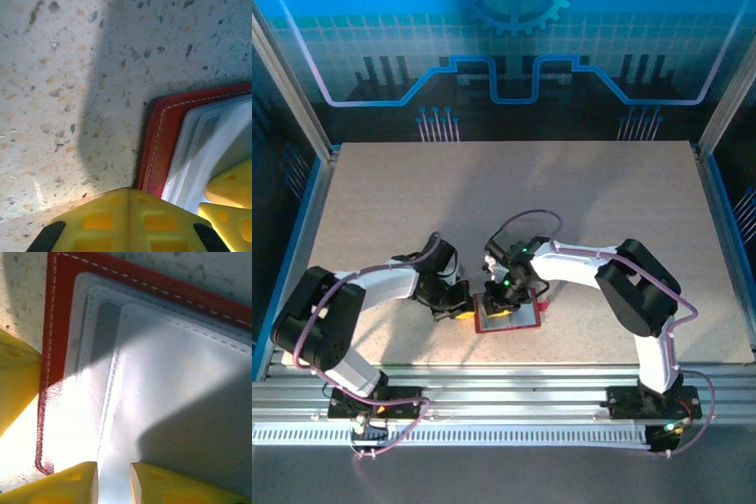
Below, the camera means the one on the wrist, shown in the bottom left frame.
Operator: is the darker grey strip at (107, 327) further away than 0.13 m from cam
Robot: Nope.
Operator: What depth does the camera see the spot at (0, 335) at?
Robot: Roughly 0.096 m.
Operator: For the log: distance between the darker grey strip at (107, 327) and the spot at (236, 426)?
Robot: Roughly 0.041 m.
